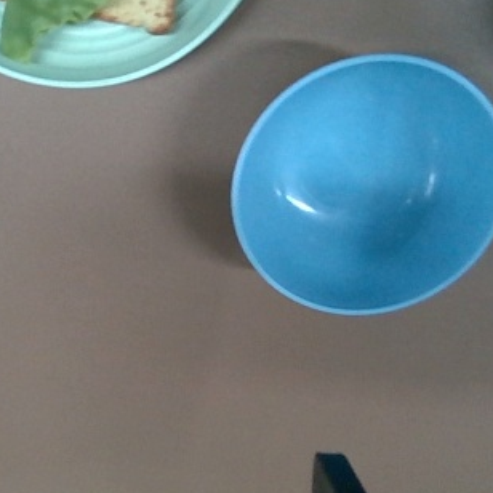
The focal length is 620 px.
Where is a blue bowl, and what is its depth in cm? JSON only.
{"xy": [373, 180], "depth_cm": 34.6}
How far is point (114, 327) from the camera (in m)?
0.41
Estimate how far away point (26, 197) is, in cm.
37.1
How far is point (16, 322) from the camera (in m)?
0.41
